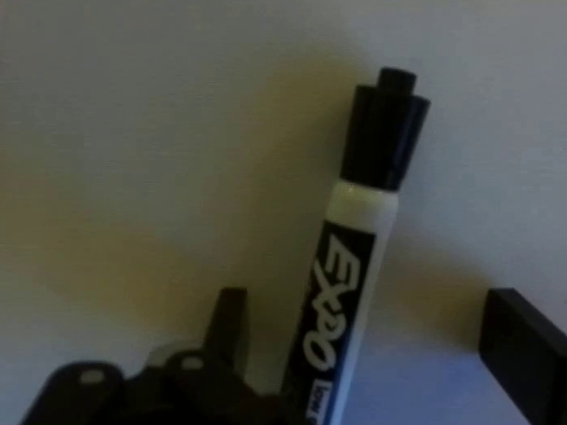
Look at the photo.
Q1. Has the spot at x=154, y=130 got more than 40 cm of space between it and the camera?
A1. No

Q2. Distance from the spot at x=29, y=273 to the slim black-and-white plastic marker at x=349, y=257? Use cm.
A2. 8.4

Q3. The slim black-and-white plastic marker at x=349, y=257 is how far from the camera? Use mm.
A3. 149

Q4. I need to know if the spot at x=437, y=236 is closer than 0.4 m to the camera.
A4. Yes

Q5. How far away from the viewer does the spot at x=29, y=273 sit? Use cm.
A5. 15.6

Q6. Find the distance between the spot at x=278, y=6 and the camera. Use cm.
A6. 14.9

